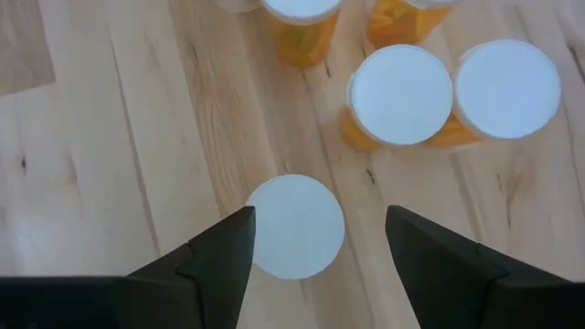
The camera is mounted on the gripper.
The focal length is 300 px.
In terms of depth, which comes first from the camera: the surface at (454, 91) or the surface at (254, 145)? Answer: the surface at (454, 91)
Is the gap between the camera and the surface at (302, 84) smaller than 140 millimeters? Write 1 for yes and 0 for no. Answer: 0
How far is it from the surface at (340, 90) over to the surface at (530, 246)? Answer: 159 millimeters
